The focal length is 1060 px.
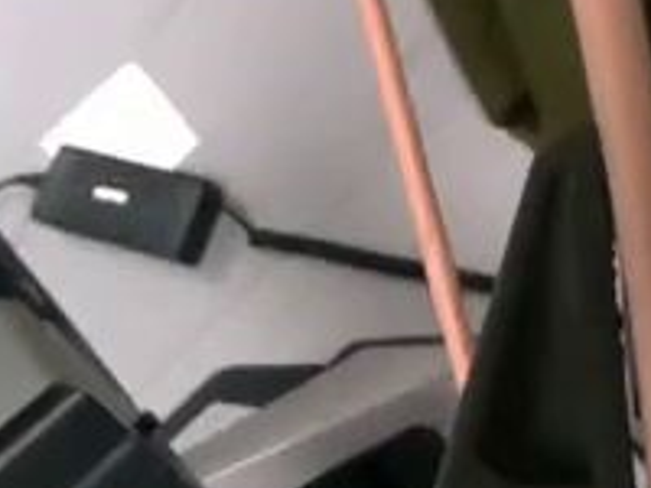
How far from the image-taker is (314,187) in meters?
1.215

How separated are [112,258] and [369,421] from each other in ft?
1.653

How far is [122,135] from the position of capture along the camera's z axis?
1.307 m

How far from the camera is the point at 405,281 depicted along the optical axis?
1.149 metres

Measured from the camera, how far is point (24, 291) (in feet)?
1.615

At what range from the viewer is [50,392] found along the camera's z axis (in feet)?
1.509

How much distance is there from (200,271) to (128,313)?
92 mm

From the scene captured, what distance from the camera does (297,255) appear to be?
46.97 inches

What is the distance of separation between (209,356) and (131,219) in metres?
0.175

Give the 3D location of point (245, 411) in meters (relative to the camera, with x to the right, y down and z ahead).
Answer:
(-0.064, 0.140, 0.930)

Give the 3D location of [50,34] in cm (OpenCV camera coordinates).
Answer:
(-33.7, -26.6, 138.2)

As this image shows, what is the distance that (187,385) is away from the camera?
119.1 centimetres

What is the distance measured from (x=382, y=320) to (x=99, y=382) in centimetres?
67.5

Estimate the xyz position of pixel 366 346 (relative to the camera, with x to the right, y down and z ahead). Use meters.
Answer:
(0.036, 0.084, 0.898)

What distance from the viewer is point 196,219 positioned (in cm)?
120.2

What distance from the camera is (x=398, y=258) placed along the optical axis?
1.156 meters

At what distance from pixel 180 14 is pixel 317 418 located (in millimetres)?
653
